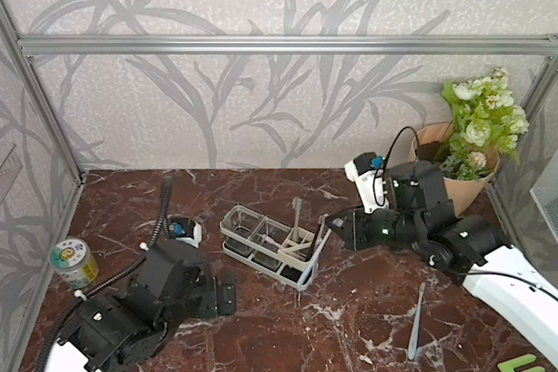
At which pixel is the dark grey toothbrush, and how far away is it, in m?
(297, 201), 0.918 m
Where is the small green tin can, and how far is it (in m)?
(72, 260), 0.950 m
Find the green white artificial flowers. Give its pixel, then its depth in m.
(488, 126), 0.935 m
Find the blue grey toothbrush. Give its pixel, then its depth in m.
(413, 344), 0.907 m
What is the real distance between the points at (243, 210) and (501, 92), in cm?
62.1
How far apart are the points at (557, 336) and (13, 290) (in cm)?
101.9
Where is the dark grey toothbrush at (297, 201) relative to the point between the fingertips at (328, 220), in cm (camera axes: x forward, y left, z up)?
15.2, 4.4, 3.5
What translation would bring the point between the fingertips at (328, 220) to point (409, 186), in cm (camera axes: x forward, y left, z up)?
-18.8, -8.1, 4.8
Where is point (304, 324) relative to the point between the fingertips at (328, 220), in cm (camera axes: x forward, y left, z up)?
17.8, 2.6, -22.8
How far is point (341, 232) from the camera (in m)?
0.727
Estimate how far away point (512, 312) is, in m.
0.494
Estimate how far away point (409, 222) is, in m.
0.619
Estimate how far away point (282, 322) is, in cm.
94.9
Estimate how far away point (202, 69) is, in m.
1.031
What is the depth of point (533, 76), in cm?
104.3
